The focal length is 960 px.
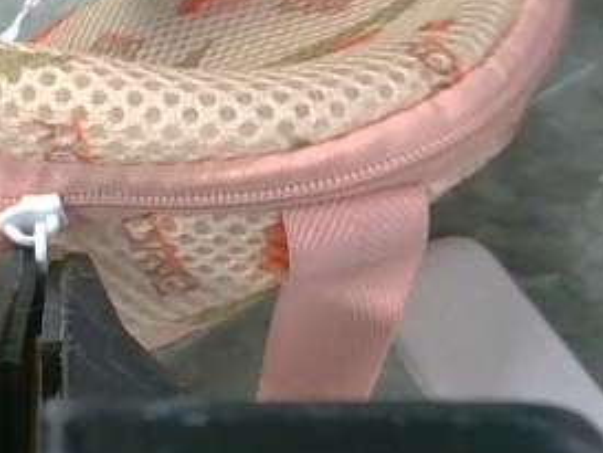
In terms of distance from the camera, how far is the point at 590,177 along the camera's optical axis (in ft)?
0.84

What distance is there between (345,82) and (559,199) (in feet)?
0.43

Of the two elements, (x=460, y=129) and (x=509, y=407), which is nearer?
(x=509, y=407)

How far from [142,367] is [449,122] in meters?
0.07

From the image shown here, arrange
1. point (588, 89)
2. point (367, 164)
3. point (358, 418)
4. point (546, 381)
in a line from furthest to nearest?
point (588, 89), point (546, 381), point (367, 164), point (358, 418)

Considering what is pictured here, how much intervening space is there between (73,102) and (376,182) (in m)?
0.04

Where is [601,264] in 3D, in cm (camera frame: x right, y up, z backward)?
(7.0, -0.8, -25.2)

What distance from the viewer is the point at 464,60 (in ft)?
0.48

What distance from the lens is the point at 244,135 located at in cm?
13.3

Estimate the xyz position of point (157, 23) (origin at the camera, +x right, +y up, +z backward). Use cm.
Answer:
(-3.5, 5.0, -23.1)

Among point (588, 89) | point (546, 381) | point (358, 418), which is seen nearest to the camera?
point (358, 418)

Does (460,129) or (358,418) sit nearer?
(358,418)

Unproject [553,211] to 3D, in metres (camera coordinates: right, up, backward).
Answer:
(0.060, 0.004, -0.257)

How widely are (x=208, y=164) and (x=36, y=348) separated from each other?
0.04 metres

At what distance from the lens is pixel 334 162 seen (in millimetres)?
135

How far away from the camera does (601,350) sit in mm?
247

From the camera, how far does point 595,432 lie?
4.0 cm

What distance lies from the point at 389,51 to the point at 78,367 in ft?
0.27

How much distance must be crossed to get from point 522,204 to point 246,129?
14.0cm

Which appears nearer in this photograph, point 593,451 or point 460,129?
point 593,451

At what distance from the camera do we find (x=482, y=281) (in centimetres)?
21.7

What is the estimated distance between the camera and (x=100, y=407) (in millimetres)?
35

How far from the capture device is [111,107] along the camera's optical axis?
129 millimetres
